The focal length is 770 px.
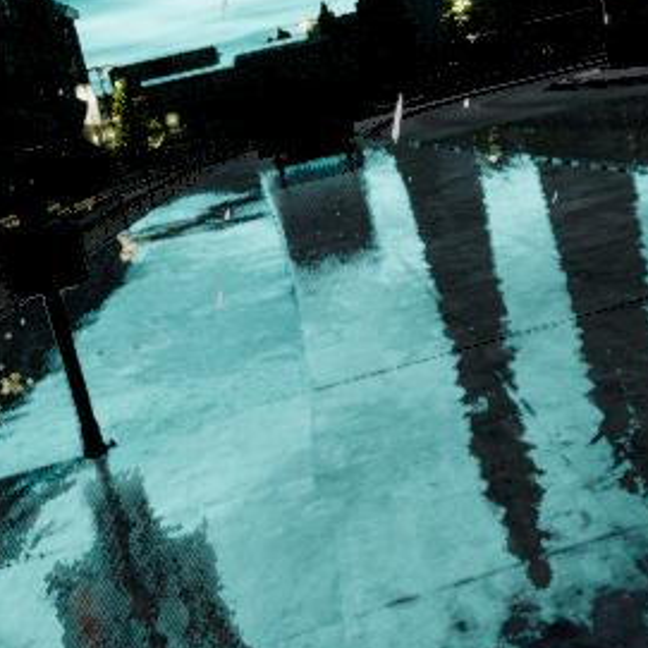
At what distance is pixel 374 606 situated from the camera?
3316mm

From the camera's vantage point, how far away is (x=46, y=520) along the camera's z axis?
4.93 metres

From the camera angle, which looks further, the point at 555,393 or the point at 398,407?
the point at 398,407

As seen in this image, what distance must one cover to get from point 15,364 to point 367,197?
24.0 feet

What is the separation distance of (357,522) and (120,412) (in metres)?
4.09

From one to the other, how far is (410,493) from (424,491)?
0.24 feet

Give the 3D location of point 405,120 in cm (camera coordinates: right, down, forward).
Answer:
(516, -1288, 4631)

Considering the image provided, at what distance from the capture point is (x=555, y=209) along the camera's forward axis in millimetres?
9300

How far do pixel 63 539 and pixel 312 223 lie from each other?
910cm

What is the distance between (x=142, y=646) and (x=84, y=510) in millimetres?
1530

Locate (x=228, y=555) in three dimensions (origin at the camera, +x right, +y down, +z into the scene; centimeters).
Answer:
(-42, 103, 398)

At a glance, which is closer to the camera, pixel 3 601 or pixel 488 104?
pixel 3 601

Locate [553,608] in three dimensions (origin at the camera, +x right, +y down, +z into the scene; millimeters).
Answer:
(849, 989, 2992)

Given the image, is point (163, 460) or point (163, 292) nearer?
point (163, 460)

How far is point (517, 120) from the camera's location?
87.3 ft

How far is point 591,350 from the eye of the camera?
5.01 meters

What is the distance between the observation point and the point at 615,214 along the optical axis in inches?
325

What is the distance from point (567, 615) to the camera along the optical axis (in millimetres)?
2936

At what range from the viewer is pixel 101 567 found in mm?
4226

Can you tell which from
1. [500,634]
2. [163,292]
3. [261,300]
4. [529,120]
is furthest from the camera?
[529,120]

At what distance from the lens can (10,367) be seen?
31.3 feet

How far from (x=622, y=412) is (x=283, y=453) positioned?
198 centimetres

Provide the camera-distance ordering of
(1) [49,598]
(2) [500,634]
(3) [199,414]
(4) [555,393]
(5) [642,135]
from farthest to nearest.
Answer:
(5) [642,135]
(3) [199,414]
(4) [555,393]
(1) [49,598]
(2) [500,634]
